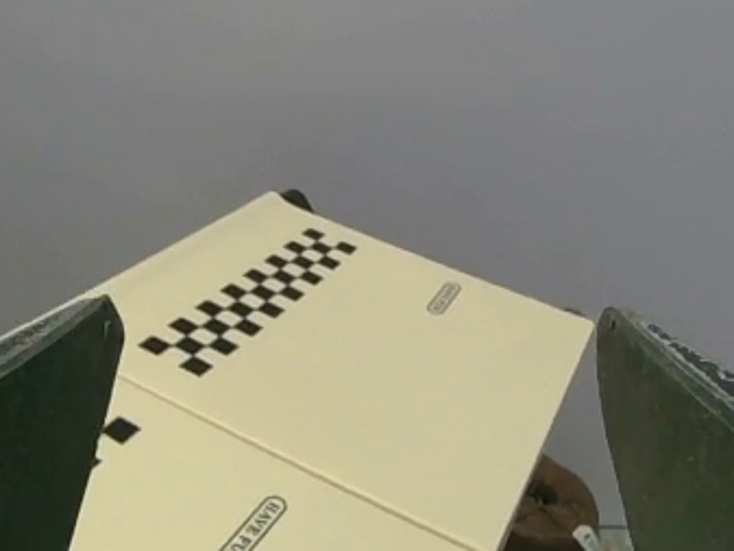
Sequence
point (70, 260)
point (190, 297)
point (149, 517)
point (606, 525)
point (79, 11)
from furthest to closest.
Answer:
point (606, 525) → point (70, 260) → point (79, 11) → point (190, 297) → point (149, 517)

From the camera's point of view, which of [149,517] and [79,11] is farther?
[79,11]

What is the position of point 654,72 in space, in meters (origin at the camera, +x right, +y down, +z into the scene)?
(0.254, -0.179, 0.736)

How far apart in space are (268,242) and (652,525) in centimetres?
44.3

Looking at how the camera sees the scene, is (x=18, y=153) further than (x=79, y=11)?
Yes

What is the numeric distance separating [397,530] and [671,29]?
544 millimetres

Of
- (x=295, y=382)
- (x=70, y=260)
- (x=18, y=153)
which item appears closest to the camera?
(x=295, y=382)

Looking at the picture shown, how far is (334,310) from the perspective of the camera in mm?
495

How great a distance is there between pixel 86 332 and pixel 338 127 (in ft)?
1.916

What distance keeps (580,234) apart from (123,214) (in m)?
0.419

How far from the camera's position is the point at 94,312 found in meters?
0.144

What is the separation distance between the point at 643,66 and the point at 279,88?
318mm

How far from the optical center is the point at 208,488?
1.155 ft

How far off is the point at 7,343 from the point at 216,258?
39.3 centimetres

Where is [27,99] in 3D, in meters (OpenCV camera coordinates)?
(-0.252, -0.131, 0.630)

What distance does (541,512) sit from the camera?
86.7 centimetres

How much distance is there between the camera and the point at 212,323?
0.455 m

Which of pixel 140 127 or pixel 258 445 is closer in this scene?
pixel 258 445

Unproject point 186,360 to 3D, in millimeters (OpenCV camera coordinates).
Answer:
(-88, 41, 421)

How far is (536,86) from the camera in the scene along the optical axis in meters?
0.724

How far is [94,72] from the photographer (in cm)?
63.2

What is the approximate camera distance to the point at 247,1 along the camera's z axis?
63.2 centimetres

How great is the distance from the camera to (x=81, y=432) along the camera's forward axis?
13.6 centimetres
